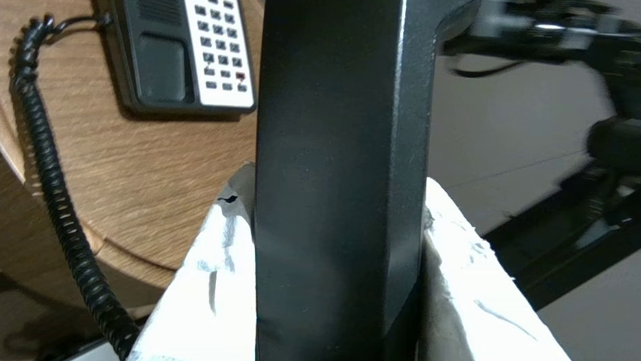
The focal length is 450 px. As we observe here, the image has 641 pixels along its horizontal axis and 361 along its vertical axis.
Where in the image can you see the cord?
(55,191)

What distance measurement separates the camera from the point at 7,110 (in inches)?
11.36

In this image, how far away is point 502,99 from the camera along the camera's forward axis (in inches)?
36.62

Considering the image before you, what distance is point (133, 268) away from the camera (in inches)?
13.09

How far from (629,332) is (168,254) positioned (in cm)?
94.4

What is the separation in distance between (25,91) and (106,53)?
0.092m

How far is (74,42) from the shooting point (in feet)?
1.147

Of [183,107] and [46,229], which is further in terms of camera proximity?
[183,107]

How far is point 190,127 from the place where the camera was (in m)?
0.433

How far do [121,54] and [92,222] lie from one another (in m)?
0.139

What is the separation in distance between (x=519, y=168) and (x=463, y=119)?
15.2 centimetres

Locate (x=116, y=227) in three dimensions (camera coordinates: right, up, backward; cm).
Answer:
(-16.2, -3.7, -33.7)

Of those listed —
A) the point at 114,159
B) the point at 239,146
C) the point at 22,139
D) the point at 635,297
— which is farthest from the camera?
the point at 635,297

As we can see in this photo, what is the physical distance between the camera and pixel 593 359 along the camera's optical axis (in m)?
0.935

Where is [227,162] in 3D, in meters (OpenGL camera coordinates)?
(-0.099, 0.018, -0.462)

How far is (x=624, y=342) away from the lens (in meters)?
0.908

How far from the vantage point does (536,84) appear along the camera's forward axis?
0.894 m

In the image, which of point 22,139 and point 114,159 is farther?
point 114,159
